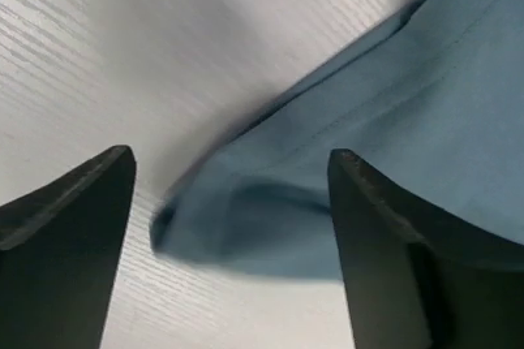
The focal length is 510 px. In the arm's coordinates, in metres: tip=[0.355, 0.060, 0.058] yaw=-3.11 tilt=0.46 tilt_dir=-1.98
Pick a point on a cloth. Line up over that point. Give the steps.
Cloth: at (510, 99)
Where the gripper would land: (212, 98)
Offset right in the image ≈ 0.121 m
Offset up in the image ≈ -0.011 m
Image right, in the arm's axes = (cos(yaw), sin(yaw)) = (cos(-3.11), sin(-3.11)) = (-1.000, -0.032)
Image up, in the arm's axes = (-sin(yaw), cos(yaw)) = (0.032, -1.000)
Move = offset right × image right + offset up × image up = 0.121 × (-1.000, -0.032) + (-0.011) × (0.032, -1.000) = (-0.121, 0.007) m
Goal = tip + move = (0.355, 0.060) + (-0.121, 0.007) = (0.234, 0.067) m
Length of the move = √((-0.121)² + 0.007²) = 0.121 m
Lined up before the move (within 0.02 m)? 0.121 ≥ 0.02, so no
